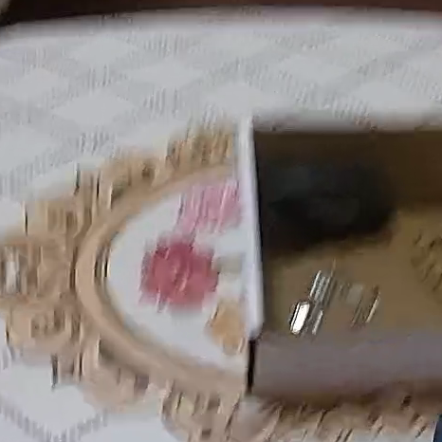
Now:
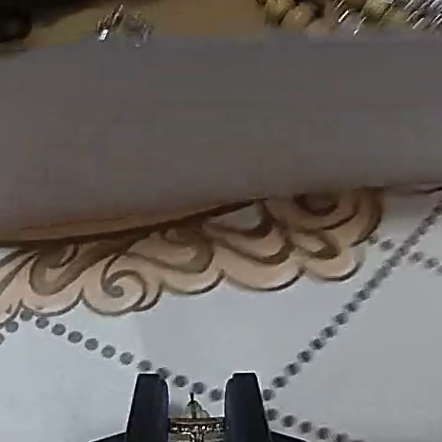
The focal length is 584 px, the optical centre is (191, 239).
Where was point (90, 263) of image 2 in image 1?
[312, 413]
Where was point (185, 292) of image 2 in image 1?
[361, 437]
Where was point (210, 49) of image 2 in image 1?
[400, 337]
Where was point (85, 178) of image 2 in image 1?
[322, 379]
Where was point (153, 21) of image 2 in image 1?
[349, 270]
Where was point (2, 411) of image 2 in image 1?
out of view
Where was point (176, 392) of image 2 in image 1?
out of view
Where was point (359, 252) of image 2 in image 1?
out of view
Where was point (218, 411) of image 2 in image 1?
out of view
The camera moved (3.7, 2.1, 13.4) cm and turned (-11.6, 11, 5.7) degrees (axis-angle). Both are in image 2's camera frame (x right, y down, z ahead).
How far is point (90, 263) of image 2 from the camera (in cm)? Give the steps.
Same point in image 1: (312, 413)
Lens distortion: too large to triangulate
Depth ≈ 15.6 cm
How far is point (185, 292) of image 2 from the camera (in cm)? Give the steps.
Same point in image 1: (361, 437)
Lens distortion: too large to triangulate
Depth ≈ 15.5 cm
